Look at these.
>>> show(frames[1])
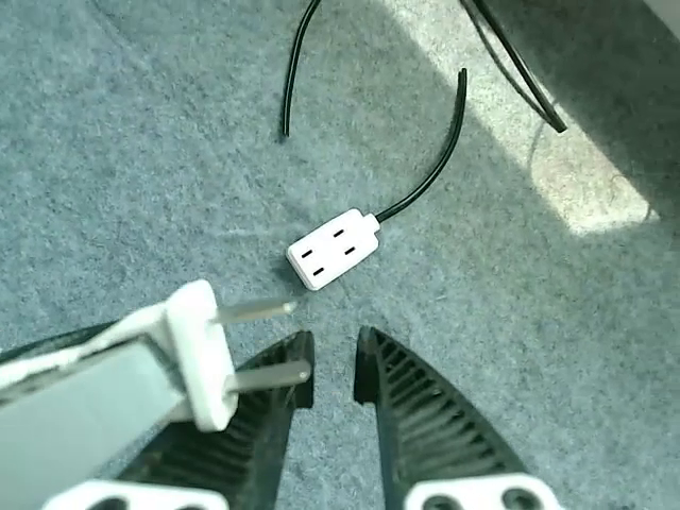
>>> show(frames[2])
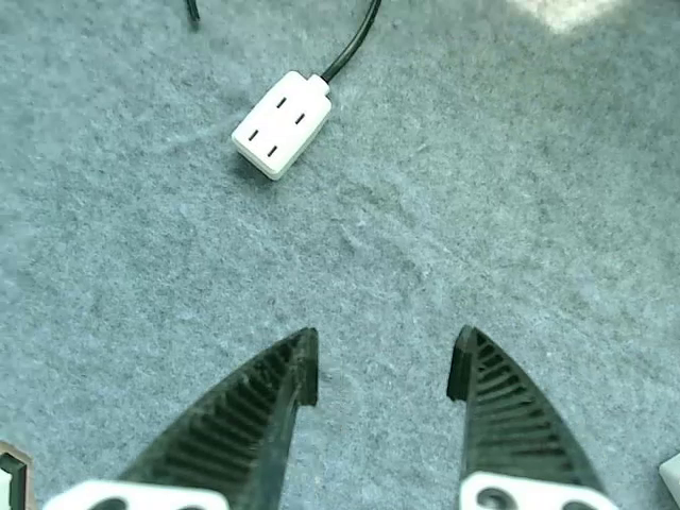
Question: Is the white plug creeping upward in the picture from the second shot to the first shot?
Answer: no

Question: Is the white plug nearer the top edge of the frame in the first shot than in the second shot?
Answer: no

